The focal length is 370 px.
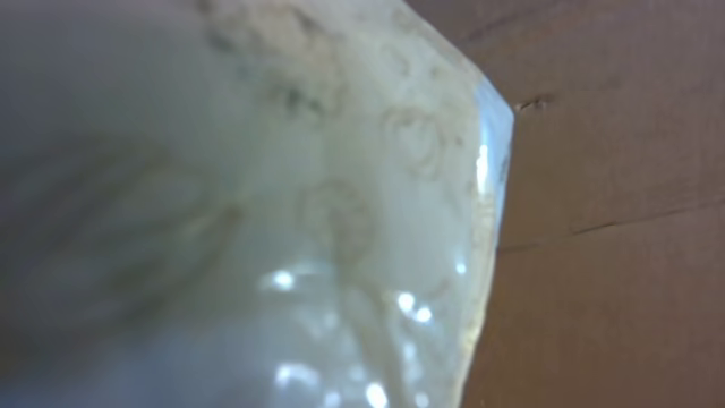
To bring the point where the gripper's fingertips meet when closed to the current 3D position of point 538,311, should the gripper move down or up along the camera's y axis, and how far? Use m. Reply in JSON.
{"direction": "down", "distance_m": 0.051}

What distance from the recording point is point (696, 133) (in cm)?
19.0

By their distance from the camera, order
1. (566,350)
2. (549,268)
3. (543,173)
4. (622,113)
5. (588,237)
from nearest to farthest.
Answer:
1. (622,113)
2. (543,173)
3. (588,237)
4. (549,268)
5. (566,350)

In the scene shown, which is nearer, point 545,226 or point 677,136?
point 677,136

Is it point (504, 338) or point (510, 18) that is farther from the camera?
point (504, 338)

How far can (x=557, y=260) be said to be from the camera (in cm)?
25.5

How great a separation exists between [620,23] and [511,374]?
301 mm

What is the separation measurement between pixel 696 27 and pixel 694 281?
0.171 m

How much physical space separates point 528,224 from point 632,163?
6.7 cm

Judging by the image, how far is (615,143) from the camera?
201mm

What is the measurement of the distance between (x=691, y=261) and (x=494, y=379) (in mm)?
193

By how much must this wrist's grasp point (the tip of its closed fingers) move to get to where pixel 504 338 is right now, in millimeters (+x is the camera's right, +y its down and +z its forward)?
(124, 81, 218)

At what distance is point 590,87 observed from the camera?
0.613 ft

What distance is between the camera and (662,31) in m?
0.168

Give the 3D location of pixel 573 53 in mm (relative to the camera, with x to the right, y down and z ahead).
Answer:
(105, -73, 179)

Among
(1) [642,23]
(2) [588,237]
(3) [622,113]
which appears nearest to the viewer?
(1) [642,23]

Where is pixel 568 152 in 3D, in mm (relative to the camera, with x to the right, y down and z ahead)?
(119, -28, 208)

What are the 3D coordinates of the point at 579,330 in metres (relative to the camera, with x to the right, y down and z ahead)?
(0.177, 0.103, 0.293)

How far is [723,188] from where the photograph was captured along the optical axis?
0.204 metres

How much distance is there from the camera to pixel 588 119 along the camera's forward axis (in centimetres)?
19.6

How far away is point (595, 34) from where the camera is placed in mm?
173

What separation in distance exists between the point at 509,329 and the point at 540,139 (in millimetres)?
173

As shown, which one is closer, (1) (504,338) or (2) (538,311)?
(2) (538,311)

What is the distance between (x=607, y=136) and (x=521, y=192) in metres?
0.054

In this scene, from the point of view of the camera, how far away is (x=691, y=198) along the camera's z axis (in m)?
0.212

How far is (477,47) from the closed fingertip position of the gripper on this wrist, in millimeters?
156
